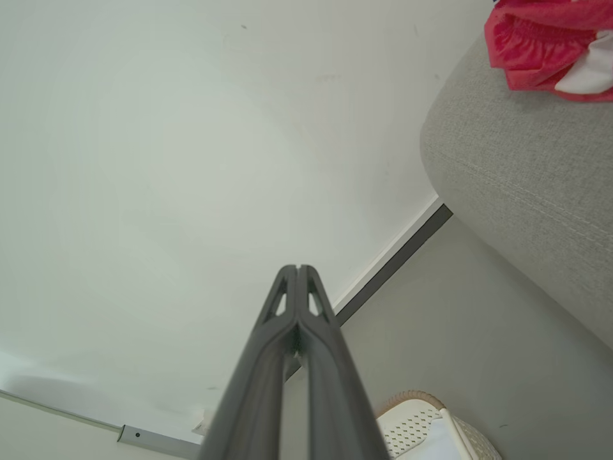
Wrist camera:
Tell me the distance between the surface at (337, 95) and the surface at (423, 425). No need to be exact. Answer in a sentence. Measured point to point, the surface at (337, 95) and the surface at (423, 425) are 59 cm apart.
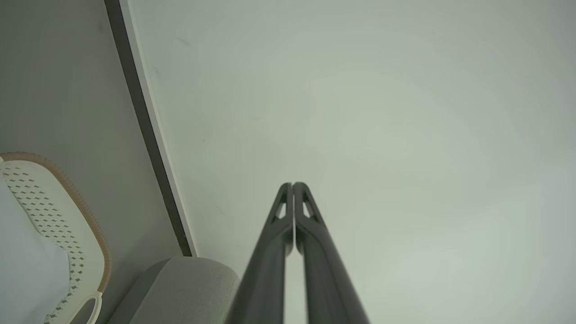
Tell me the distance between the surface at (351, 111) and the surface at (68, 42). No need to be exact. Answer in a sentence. Measured point to point, the surface at (351, 111) and the surface at (68, 42) are 70 cm apart.
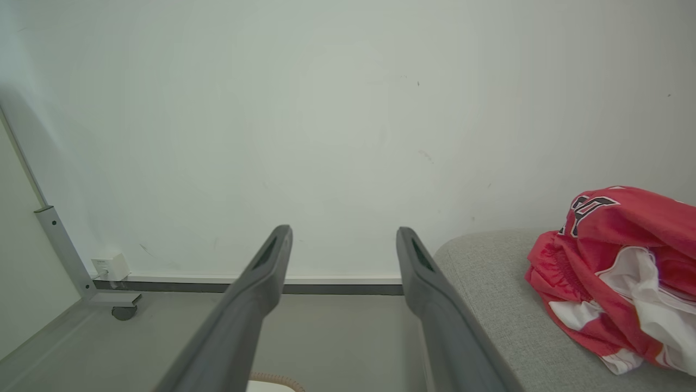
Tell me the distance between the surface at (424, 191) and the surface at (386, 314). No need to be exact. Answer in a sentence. Measured point to point, the surface at (424, 191) and the surface at (386, 314) are 37 cm apart.
